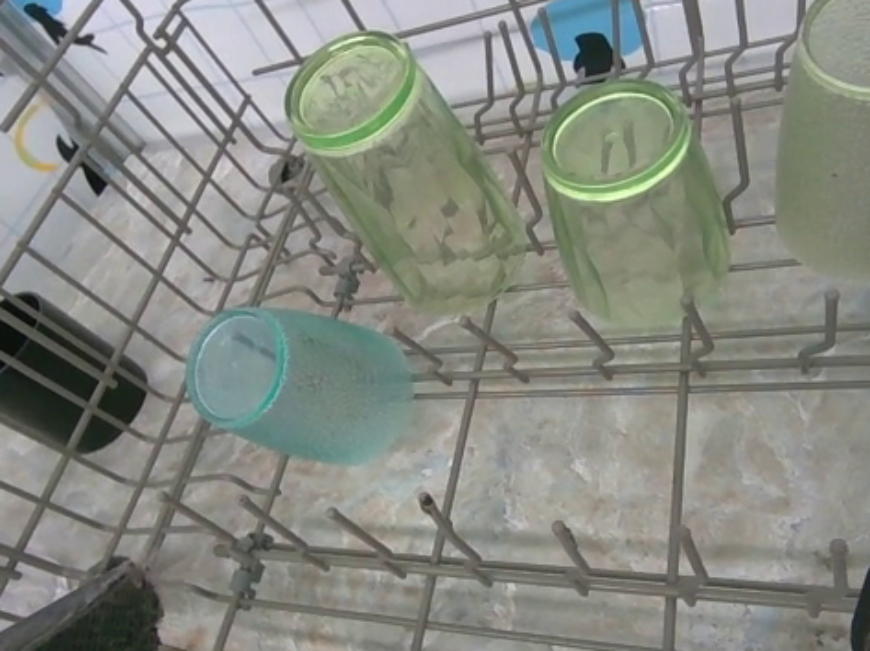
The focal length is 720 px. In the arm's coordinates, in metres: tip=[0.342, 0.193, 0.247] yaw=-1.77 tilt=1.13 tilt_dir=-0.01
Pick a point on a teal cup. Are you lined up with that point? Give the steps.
Teal cup: pixel (297, 383)
Going straight down, the gripper lands: below the picture
Offset right in the picture ≈ -0.145 m
Offset up in the picture ≈ 0.146 m
Picture right, in the arm's axes = (cos(yaw), sin(yaw)) = (cos(-1.77), sin(-1.77)) = (-0.198, -0.980)
Picture up, in the arm's axes = (-sin(yaw), cos(yaw)) = (0.980, -0.198)
Move = offset right × picture right + offset up × picture up = -0.145 × (-0.198, -0.980) + 0.146 × (0.980, -0.198) = (0.172, 0.113) m
Goal = tip + move = (0.342, 0.193) + (0.172, 0.113) = (0.514, 0.306) m
Length of the move = √(0.172² + 0.113²) = 0.206 m
Lined up (within 0.02 m)? 0.206 ≥ 0.02, so no
